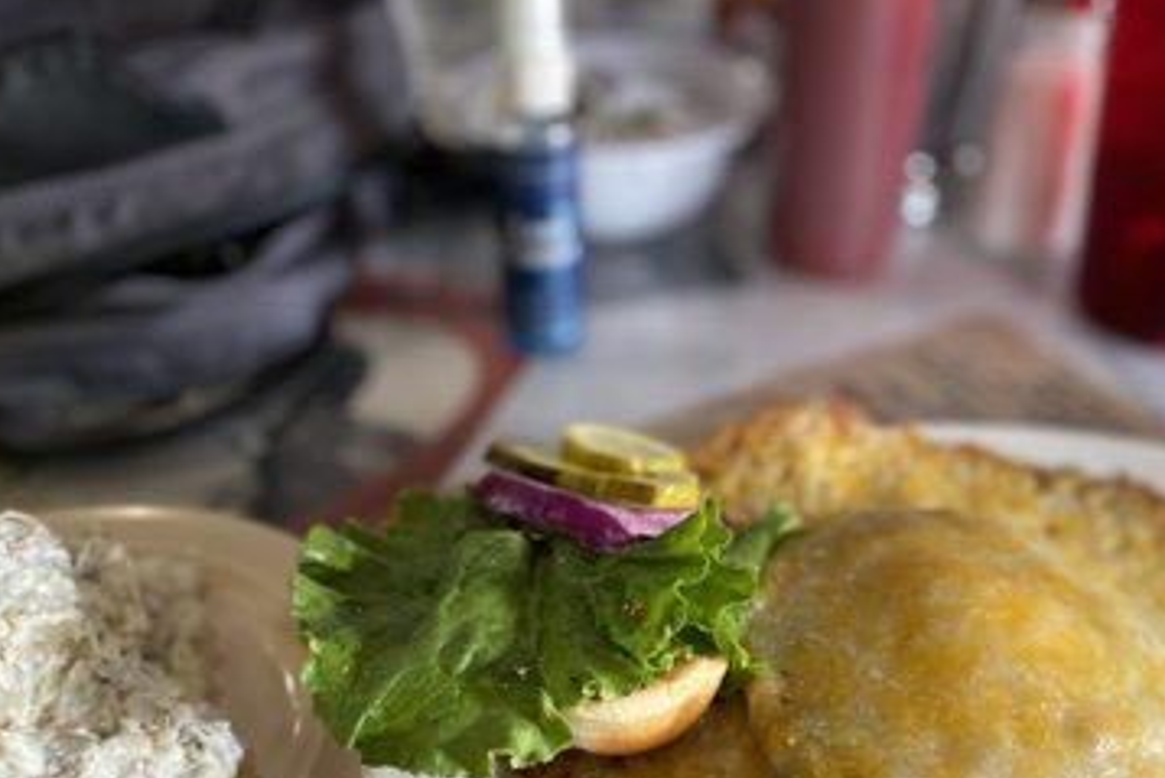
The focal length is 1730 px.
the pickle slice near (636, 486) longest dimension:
39 mm
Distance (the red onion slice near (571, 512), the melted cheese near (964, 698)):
120 mm
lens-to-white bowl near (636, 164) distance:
772 mm
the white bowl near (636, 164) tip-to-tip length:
157 mm
